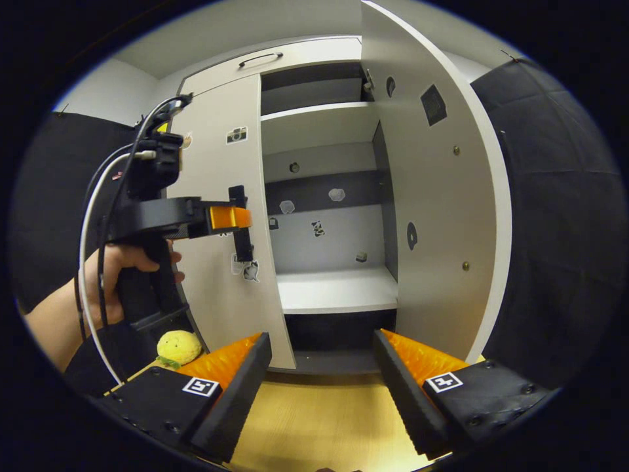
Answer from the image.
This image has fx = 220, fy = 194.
* **farther from viewpoint the spot at (351, 276) vs the dark vertical handle at (243, 245):** spot at (351, 276)
* **farther from viewpoint the spot at (325, 335) vs the spot at (468, 189):** spot at (325, 335)
* **farther from viewpoint the white shelves at (337, 288) vs the spot at (451, 313):** white shelves at (337, 288)
* **farther from viewpoint the yellow plush toy at (179, 347) vs the spot at (267, 268):** yellow plush toy at (179, 347)
